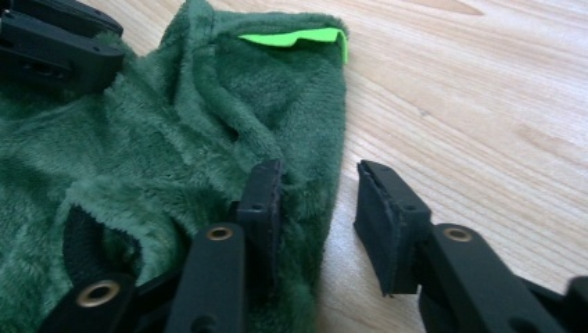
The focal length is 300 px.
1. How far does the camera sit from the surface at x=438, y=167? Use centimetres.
Looks like 11.5 centimetres.
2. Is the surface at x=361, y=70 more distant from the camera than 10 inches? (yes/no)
no
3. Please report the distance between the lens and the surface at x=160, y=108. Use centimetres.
I'd estimate 10.4 centimetres.
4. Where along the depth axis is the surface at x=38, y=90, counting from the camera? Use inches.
Maybe 4.2 inches.
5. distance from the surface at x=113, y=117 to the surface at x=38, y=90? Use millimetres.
31 millimetres
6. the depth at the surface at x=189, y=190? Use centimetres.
The surface at x=189, y=190 sits about 8.7 centimetres away.
